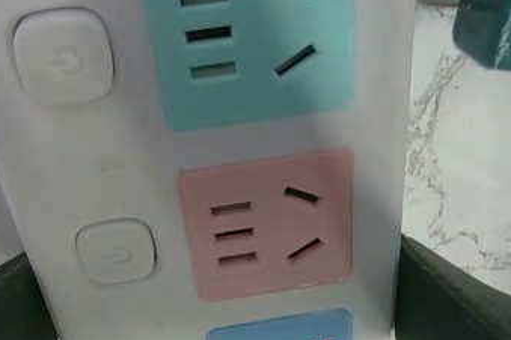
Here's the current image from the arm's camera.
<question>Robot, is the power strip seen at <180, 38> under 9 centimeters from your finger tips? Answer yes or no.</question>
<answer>yes</answer>
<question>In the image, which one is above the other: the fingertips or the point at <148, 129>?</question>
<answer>the point at <148, 129></answer>
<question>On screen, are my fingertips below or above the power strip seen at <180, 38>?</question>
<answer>below</answer>
